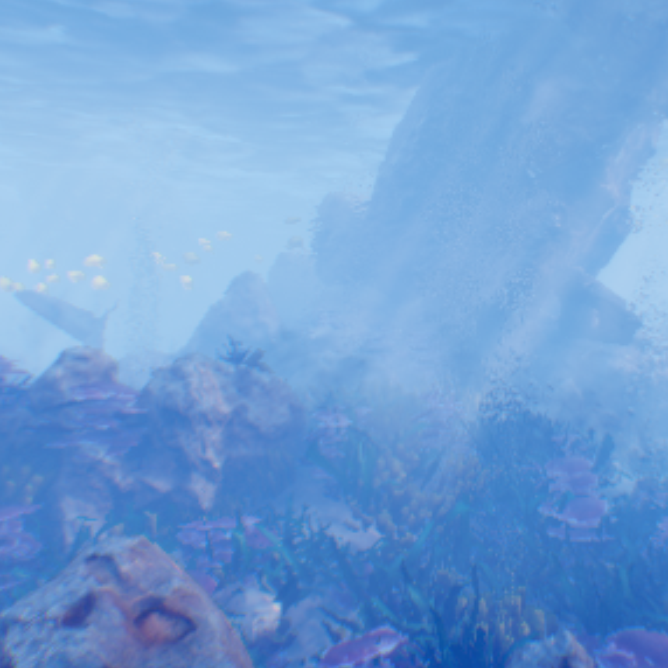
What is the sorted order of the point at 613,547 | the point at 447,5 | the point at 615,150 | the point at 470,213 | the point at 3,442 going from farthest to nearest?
the point at 470,213 → the point at 615,150 → the point at 447,5 → the point at 3,442 → the point at 613,547

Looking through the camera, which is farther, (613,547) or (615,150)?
(615,150)

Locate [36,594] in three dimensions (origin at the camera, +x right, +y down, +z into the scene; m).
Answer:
(-2.25, 2.00, 6.96)

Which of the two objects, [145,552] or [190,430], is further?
[190,430]

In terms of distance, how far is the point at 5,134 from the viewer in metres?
43.6

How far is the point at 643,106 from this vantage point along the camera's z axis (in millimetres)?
19410

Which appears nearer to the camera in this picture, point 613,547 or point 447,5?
point 613,547

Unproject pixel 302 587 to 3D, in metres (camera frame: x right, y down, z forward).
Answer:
(-0.29, 3.37, 11.11)

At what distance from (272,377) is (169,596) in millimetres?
6778

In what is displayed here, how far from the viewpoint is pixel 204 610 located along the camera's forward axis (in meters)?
6.84

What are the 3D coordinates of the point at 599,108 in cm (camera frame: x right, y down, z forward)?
(779, -664, 2033)

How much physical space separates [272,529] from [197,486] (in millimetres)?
1388

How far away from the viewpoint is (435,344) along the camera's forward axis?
24.4 metres

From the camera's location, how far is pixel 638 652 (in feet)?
27.1

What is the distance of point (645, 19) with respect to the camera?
16.9 metres

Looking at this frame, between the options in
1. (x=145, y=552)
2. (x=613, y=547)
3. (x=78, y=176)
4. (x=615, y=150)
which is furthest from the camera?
(x=78, y=176)

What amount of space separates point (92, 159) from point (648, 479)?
44.2m

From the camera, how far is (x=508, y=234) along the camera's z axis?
22867 millimetres

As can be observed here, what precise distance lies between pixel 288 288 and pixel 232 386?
22.1 m

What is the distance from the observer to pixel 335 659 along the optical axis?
8.30 metres

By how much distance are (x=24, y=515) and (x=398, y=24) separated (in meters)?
16.9

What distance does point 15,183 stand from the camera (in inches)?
2502

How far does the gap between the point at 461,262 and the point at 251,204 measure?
160 feet
